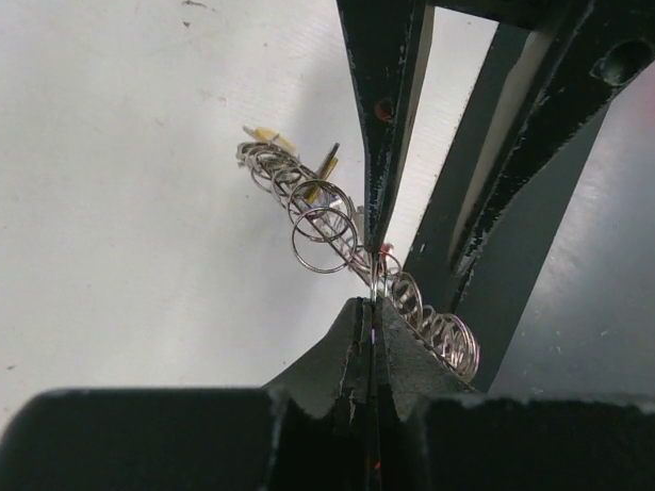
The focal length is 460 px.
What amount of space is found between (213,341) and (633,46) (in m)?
0.381

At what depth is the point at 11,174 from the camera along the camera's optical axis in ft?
1.237

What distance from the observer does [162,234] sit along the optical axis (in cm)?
39.1

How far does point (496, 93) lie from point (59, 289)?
398mm

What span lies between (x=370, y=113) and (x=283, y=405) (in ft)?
0.282

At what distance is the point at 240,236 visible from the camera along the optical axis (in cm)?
39.5

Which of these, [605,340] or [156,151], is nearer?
[156,151]

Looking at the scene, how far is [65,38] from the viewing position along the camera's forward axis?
0.365m

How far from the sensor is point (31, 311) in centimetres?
39.3

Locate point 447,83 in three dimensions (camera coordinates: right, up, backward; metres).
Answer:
(0.104, 0.139, -0.388)

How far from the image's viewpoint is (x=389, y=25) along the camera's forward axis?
0.091 m

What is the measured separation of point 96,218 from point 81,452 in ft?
1.281

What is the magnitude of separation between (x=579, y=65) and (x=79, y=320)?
0.411 meters

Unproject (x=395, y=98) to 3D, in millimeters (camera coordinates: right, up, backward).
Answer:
(16, 33, -104)

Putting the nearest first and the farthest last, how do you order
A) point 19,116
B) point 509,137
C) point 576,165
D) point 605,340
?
1. point 509,137
2. point 19,116
3. point 576,165
4. point 605,340

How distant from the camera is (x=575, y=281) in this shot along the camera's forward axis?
423mm

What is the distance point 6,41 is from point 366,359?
0.398 m

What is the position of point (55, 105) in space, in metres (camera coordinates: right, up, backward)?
(-0.203, 0.105, -0.372)

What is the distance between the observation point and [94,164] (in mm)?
380

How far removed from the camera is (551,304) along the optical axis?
0.424 m

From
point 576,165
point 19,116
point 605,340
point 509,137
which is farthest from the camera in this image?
point 605,340

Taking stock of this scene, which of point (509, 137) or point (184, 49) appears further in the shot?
point (184, 49)
